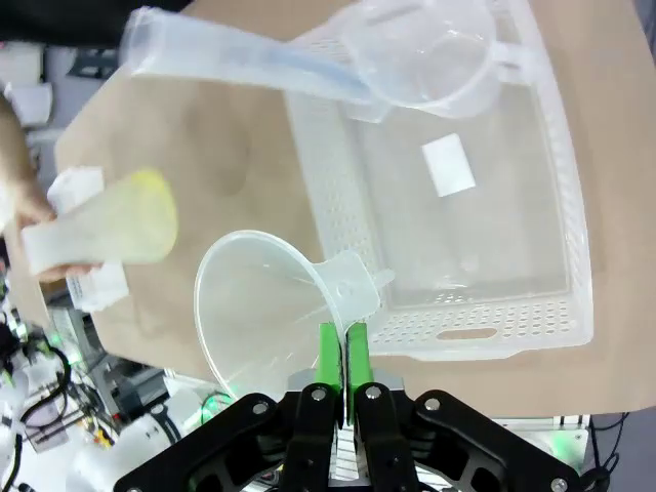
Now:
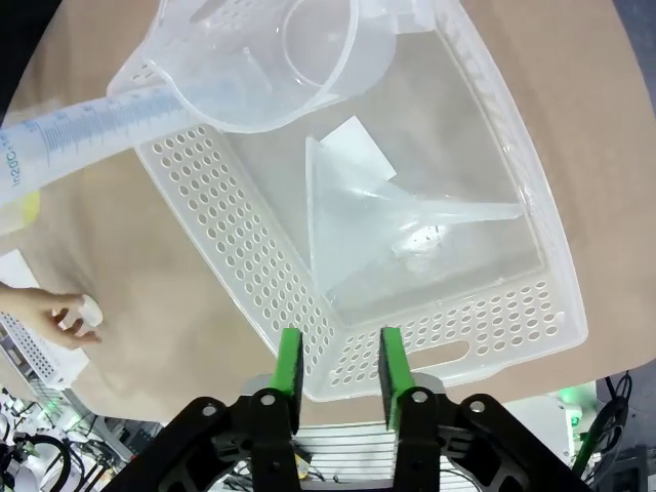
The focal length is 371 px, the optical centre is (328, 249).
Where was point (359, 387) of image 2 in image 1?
[396, 348]
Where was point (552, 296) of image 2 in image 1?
[570, 310]
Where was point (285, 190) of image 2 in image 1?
[384, 177]
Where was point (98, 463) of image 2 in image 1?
[81, 409]
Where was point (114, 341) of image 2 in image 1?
[163, 277]
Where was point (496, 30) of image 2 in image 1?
[571, 98]
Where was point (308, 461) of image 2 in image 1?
hidden
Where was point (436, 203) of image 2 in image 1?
[497, 217]
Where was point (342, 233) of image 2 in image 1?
[418, 223]
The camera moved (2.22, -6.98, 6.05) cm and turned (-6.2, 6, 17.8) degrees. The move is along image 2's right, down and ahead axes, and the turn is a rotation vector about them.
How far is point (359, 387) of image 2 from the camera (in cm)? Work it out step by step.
Match in image 1: (396, 348)
Lens distortion: too large to triangulate
Depth ≈ 26.6 cm
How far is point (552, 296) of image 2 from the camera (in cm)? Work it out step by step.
Match in image 1: (570, 310)
Lens distortion: too large to triangulate
Depth ≈ 22.2 cm
